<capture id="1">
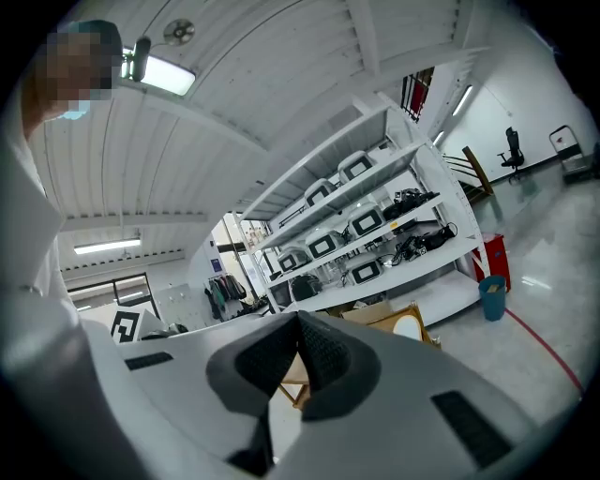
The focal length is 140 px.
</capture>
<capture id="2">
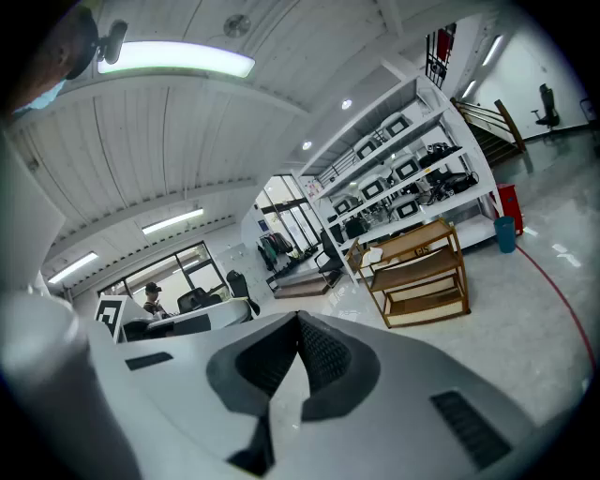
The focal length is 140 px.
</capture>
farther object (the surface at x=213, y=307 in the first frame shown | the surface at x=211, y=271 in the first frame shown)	surface at x=211, y=271 in the first frame shown
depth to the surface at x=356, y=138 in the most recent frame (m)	1.64
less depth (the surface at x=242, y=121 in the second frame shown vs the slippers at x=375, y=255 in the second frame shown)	slippers at x=375, y=255 in the second frame shown
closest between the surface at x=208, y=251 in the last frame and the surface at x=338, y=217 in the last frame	surface at x=338, y=217 in the last frame
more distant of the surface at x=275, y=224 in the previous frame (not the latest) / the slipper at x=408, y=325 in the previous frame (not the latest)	surface at x=275, y=224 in the previous frame (not the latest)
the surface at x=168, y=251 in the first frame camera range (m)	3.22
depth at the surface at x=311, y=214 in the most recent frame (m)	7.69
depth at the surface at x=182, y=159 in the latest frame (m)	1.52
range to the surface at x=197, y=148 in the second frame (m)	1.54
